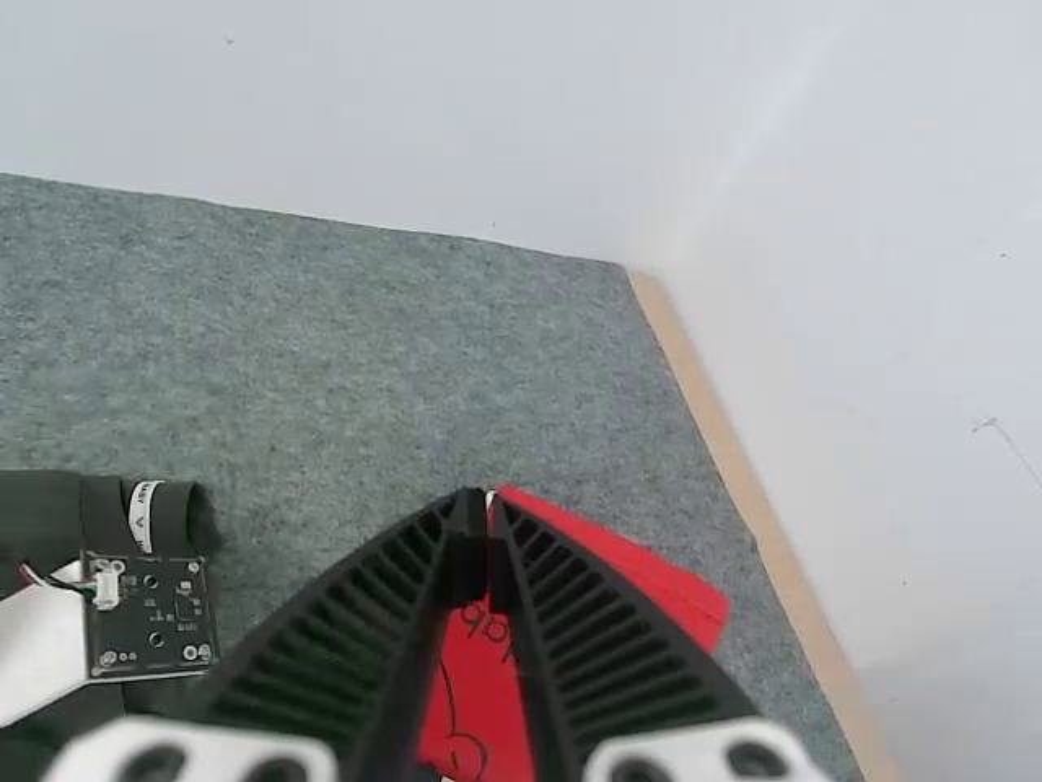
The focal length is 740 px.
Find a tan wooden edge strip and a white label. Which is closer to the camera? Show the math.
Tan wooden edge strip: pixel (834, 672), depth: about 53.1 cm
White label: pixel (139, 517), depth: about 38.1 cm
Depths: 38.1 < 53.1
Closer to the camera: white label
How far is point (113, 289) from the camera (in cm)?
47.0
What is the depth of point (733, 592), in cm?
51.2
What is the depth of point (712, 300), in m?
0.66
